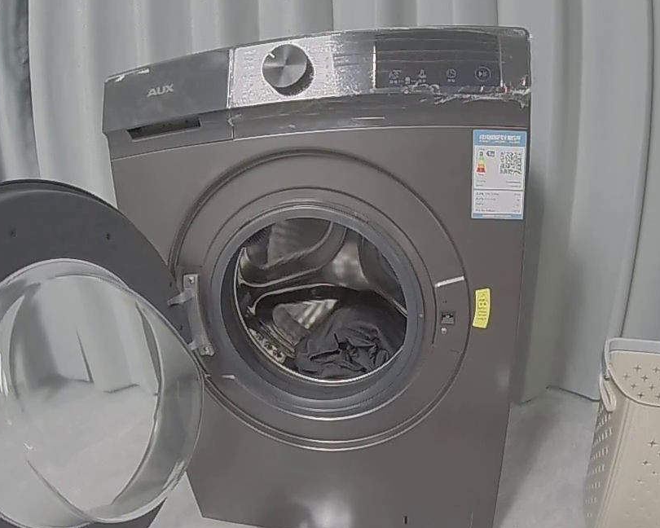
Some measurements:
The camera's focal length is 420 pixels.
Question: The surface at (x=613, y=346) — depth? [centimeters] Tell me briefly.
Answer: The estimated depth of the surface at (x=613, y=346) from the camera is 70.4 centimeters.

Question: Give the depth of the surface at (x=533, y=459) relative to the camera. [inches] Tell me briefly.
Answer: The range from the camera to the surface at (x=533, y=459) is 34.0 inches.

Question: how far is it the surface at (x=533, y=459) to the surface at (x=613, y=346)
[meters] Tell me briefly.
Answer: The 3D distance between the surface at (x=533, y=459) and the surface at (x=613, y=346) comes to 0.360 meters.

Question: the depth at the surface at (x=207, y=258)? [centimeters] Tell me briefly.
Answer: The distance between the lens and the surface at (x=207, y=258) is 63.4 centimeters.

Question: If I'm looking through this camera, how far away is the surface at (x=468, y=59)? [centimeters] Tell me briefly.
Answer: From where the picture was taken, the surface at (x=468, y=59) is about 48.0 centimeters away.

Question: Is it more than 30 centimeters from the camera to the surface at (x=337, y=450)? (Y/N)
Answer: Y

